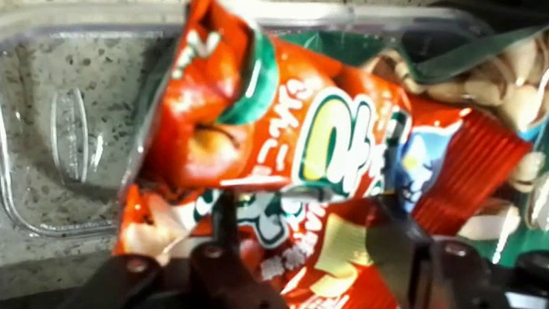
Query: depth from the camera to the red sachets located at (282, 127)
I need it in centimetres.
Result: 13.0 cm from the camera.
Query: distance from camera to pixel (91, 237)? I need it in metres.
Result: It's 0.225 m away.
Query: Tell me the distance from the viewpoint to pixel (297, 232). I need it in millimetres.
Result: The depth is 161 mm.
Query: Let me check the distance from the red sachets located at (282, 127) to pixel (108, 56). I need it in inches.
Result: Best guess: 4.0 in.
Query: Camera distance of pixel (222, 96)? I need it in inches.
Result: I'd estimate 4.7 in.
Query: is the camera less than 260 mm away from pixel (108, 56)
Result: Yes.
